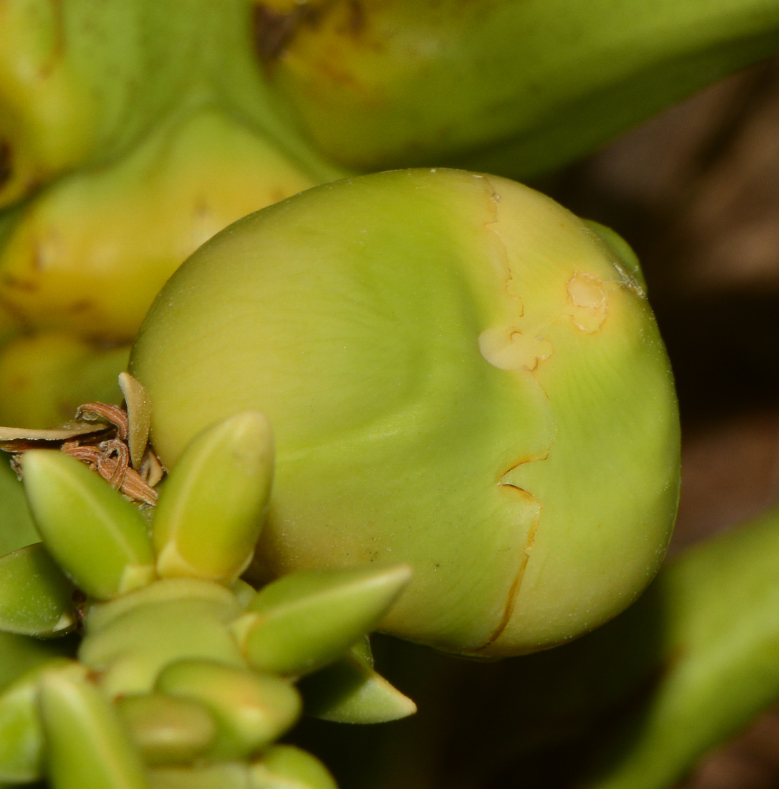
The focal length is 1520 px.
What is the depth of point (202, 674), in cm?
6.7
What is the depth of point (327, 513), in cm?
8.1
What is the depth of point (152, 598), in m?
0.073
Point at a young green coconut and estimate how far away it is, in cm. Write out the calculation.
Pixel: (438, 398)
Endpoints: (201, 248), (666, 544)
Size in the image = √((666 − 201)² + (544 − 248)²) = 551 px
Actual size ≈ 3.0 cm
Depth = focal length × actual size / size in the image = 1520 × 3.0 / 551 = 8.3 cm
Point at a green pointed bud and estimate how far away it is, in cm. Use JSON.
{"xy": [315, 616], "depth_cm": 6.9}
